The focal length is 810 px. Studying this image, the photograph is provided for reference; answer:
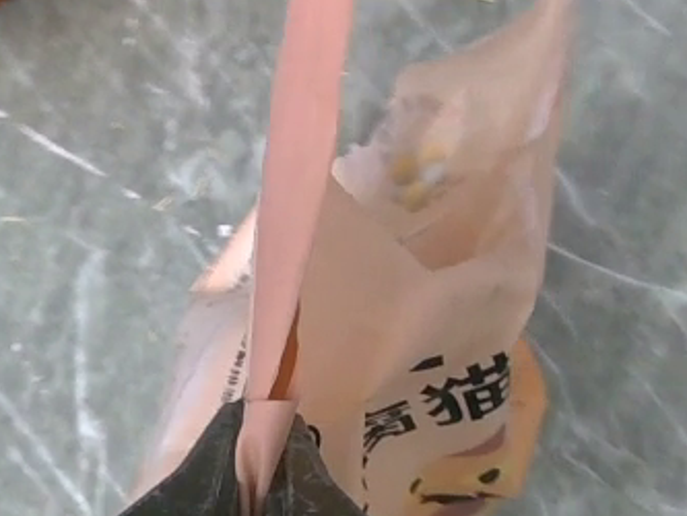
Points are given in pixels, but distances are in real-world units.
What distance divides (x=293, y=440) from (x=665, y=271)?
284 millimetres

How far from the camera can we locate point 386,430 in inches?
7.64

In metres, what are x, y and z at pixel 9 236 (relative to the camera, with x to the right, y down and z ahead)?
(-0.181, -0.012, 0.431)

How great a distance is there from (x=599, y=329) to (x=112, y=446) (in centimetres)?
24.0

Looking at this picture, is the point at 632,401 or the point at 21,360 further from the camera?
the point at 21,360

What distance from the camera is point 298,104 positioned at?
4.68 inches

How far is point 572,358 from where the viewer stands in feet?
1.186

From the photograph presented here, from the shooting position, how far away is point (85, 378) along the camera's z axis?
405 millimetres

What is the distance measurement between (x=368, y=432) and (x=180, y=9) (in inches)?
12.63

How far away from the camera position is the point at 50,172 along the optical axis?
43.4 cm

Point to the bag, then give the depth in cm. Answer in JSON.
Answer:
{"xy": [448, 304], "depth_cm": 18.5}

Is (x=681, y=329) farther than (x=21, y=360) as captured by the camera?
No

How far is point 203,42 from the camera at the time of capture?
0.431m

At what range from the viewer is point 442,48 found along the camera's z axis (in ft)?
1.325

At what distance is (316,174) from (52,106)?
0.366 m

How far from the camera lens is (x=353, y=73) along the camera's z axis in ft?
1.347

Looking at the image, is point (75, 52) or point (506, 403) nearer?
point (506, 403)

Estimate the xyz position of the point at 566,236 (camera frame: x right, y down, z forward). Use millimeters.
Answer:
(100, -9, 373)
